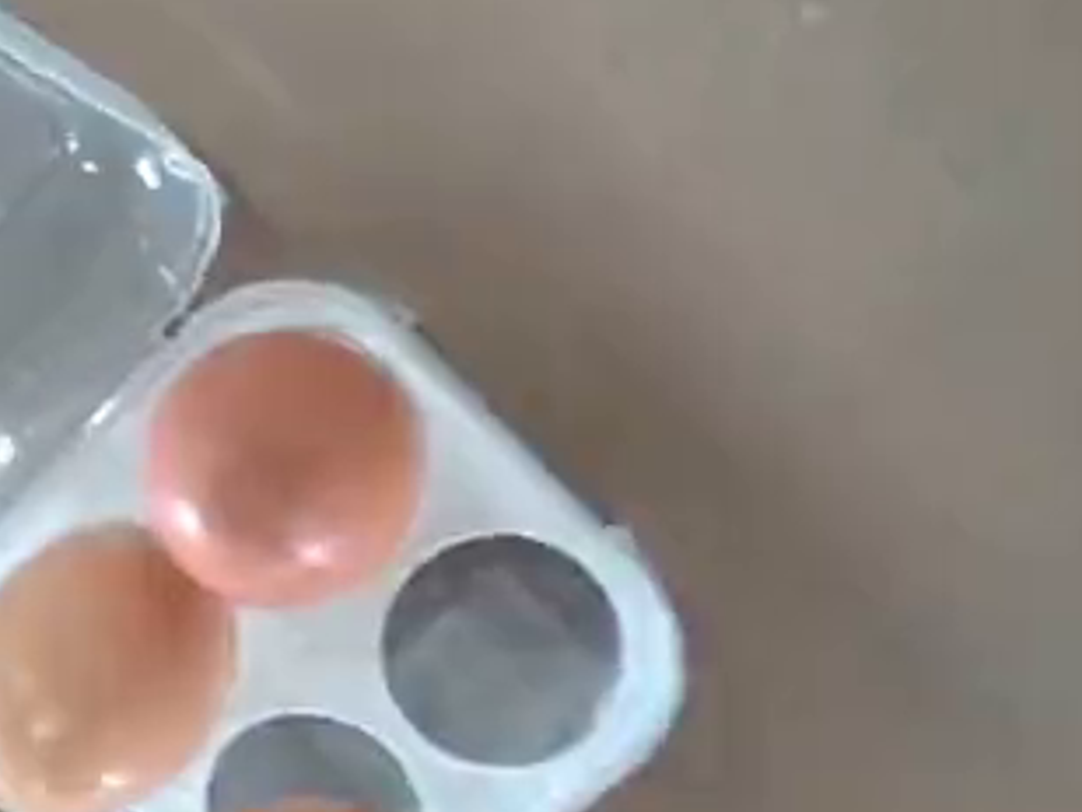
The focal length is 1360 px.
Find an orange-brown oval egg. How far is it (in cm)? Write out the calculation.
Position in the image: (285, 439)
Edges: (148, 467), (421, 467)
Apparent span = 421 - 148 = 273 px
Physical span: about 4.2 cm
Depth = focal length * physical span / apparent span = 1360 * 4.2 / 273 = 20.9 cm
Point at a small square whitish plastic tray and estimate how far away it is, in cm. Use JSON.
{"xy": [477, 691], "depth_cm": 25.2}
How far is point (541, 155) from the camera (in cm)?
23.5
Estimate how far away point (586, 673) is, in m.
0.251
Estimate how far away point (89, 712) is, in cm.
20.9
